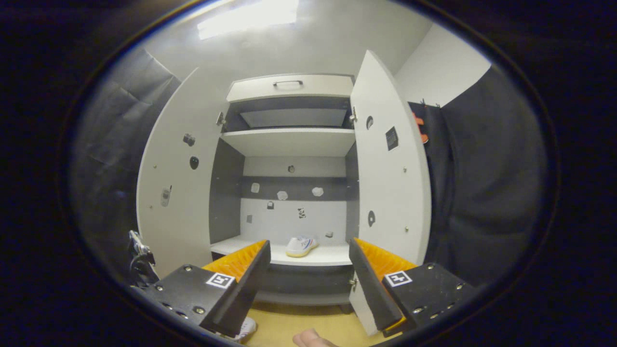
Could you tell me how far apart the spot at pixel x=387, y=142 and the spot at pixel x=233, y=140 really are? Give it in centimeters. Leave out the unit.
54.0
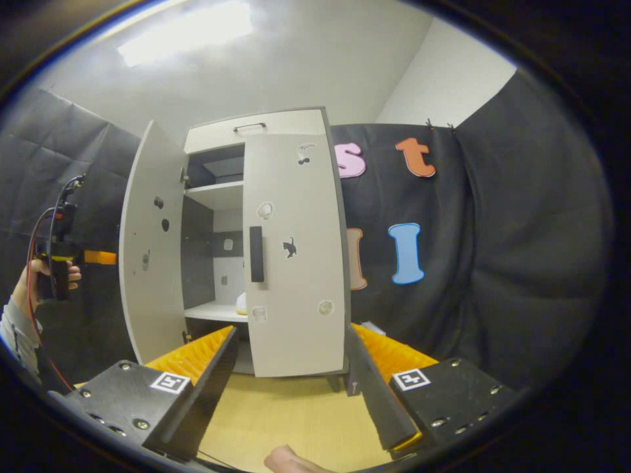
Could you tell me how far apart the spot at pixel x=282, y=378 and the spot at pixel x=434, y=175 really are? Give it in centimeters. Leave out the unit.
131.2
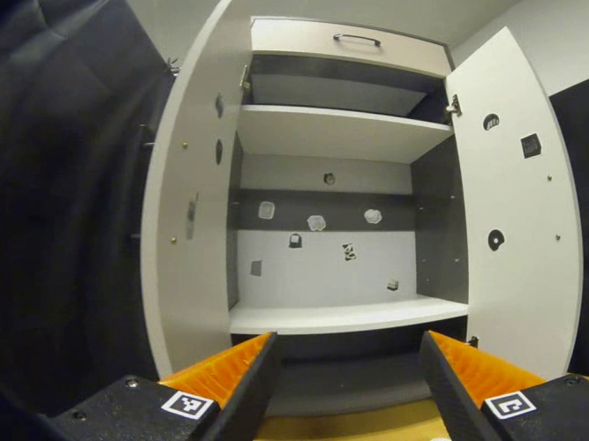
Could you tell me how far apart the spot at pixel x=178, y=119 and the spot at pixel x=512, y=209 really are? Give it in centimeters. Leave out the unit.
46.7
